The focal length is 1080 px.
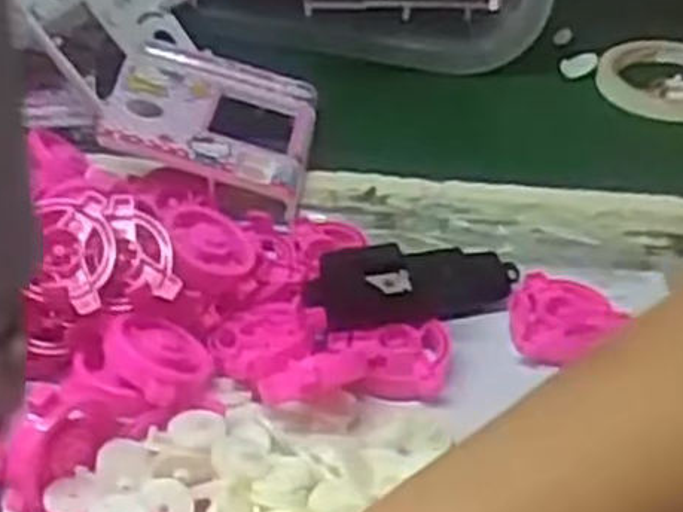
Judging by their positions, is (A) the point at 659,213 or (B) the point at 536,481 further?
(A) the point at 659,213

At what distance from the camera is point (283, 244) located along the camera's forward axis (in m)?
0.56

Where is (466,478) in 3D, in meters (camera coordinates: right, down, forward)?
(0.035, 0.063, 0.309)

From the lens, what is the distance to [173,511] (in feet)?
1.36

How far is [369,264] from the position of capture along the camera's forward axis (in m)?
0.51

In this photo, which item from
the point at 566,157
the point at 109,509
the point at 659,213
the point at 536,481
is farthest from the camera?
the point at 566,157

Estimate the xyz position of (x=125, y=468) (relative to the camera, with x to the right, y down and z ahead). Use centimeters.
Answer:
(-8.5, 8.3, 42.0)

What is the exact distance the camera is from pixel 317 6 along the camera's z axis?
2.559 ft

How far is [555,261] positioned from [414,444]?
149 millimetres

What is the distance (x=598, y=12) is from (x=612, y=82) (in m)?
0.25

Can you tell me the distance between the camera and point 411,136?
733 millimetres

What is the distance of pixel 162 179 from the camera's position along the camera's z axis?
571mm

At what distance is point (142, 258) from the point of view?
488 mm

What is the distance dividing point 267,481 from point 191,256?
123mm

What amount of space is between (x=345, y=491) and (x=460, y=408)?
0.09 metres

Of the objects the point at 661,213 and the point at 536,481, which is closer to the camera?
the point at 536,481

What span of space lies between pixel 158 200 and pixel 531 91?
29.2 centimetres

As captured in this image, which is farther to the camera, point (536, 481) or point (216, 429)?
point (216, 429)

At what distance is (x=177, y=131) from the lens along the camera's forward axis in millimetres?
582

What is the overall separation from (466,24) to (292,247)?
0.942 feet

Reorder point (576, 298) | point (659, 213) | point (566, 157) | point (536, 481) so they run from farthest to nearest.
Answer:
point (566, 157) → point (659, 213) → point (576, 298) → point (536, 481)

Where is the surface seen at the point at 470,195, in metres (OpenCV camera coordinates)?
(0.070, -0.033, 0.598)

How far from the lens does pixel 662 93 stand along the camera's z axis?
0.73 meters
